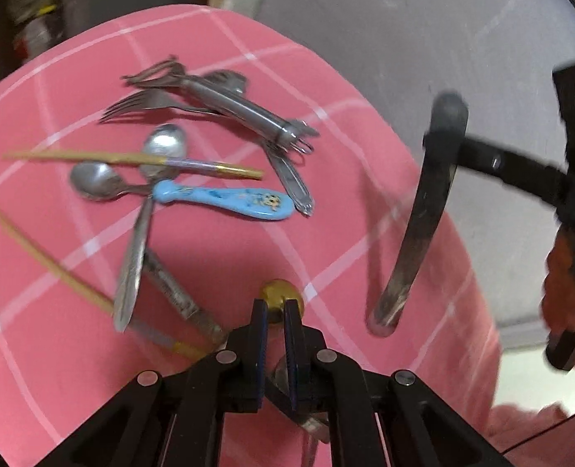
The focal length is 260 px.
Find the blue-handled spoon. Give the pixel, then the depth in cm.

x=229, y=199, 14.6 cm

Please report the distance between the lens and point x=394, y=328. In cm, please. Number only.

16.6

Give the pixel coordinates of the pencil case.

pencil case not visible

